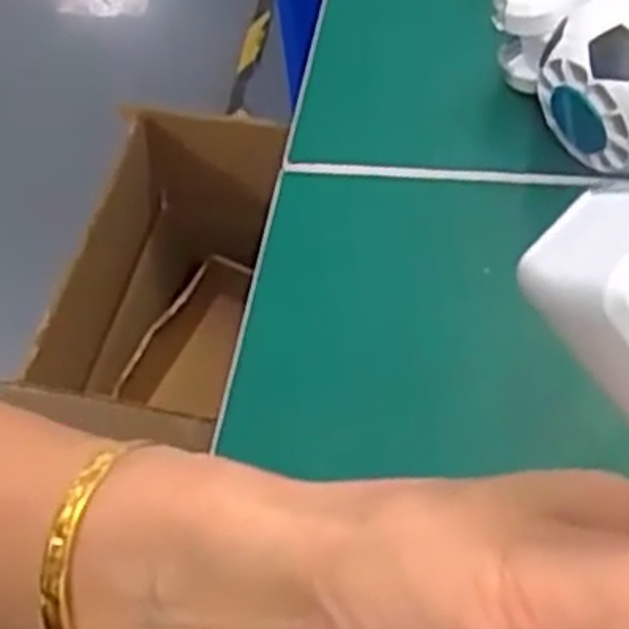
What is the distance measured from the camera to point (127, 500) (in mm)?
254

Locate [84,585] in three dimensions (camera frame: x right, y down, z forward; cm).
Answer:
(-5.4, 6.5, 25.4)

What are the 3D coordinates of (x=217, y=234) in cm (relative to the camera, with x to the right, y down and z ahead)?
(-9.8, -8.2, 109.8)

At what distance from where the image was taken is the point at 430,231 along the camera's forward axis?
0.43m

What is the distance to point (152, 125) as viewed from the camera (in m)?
1.00

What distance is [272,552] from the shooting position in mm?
225

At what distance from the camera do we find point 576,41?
1.163ft

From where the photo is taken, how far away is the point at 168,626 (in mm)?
248

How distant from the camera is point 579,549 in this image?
7.72 inches

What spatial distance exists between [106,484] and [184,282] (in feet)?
2.90

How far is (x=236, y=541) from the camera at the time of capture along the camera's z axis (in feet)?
0.76

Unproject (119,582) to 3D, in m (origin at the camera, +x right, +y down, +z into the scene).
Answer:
(-0.045, 0.063, 0.250)

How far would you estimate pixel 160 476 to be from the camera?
0.843ft
